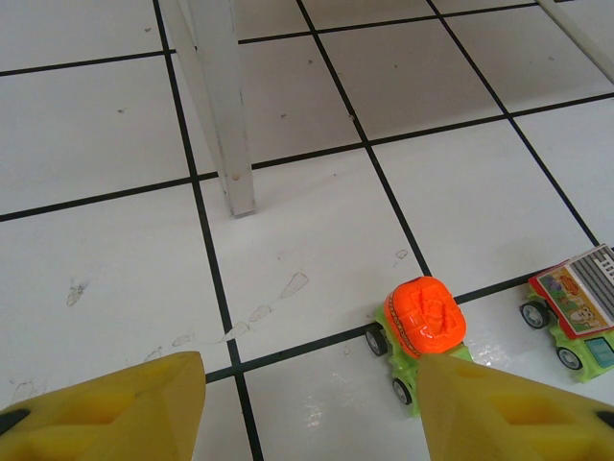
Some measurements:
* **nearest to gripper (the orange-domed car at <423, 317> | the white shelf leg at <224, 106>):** the orange-domed car
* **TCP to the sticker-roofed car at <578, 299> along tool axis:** 5.8 centimetres
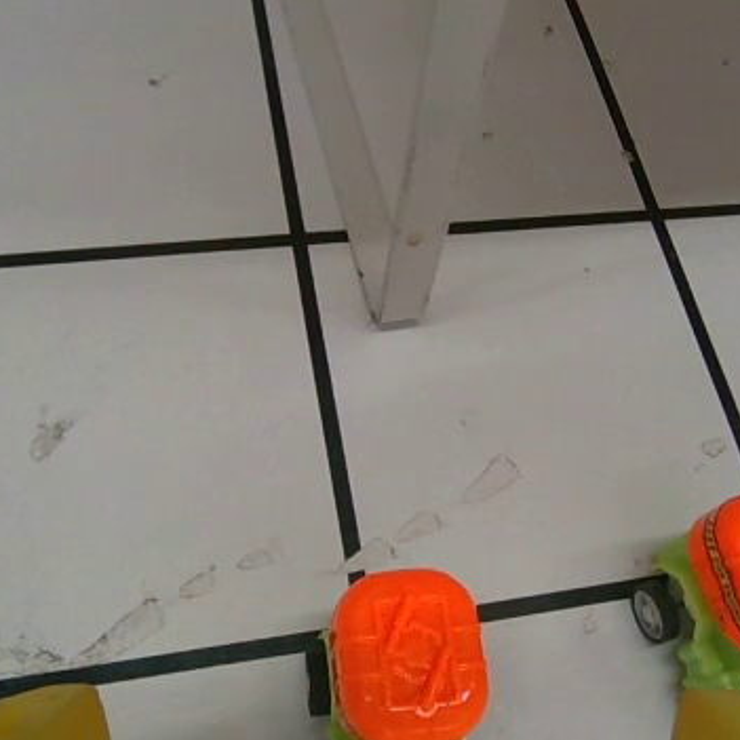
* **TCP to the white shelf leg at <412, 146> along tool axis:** 8.8 centimetres
